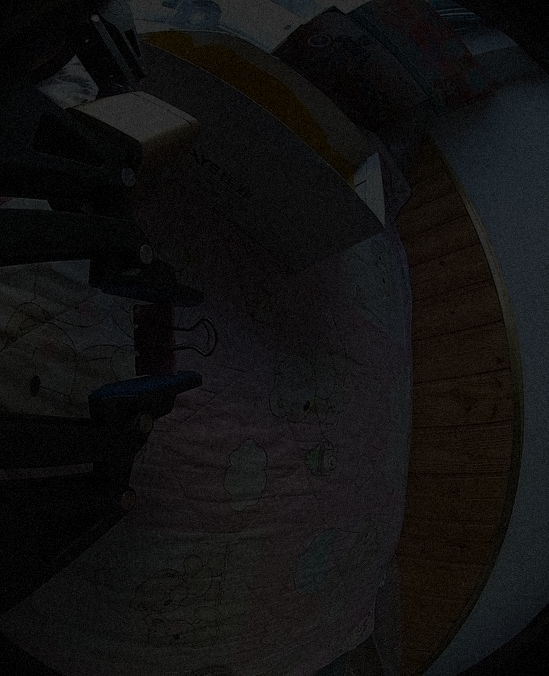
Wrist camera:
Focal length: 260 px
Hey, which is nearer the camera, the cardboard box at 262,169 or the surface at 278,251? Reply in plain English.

Of the surface at 278,251 and the cardboard box at 262,169, the one nearer the lens is the cardboard box at 262,169.

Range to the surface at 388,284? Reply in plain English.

The surface at 388,284 lies at roughly 45.5 centimetres from the camera.

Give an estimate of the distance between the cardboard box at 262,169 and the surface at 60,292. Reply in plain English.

The cardboard box at 262,169 and the surface at 60,292 are 18.4 centimetres apart.

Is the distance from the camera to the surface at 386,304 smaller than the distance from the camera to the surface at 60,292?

no

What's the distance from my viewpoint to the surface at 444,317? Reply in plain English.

The range from the camera to the surface at 444,317 is 43.6 centimetres.

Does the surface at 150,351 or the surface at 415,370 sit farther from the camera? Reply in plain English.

Between the surface at 150,351 and the surface at 415,370, the greater distance from the camera belongs to the surface at 415,370.

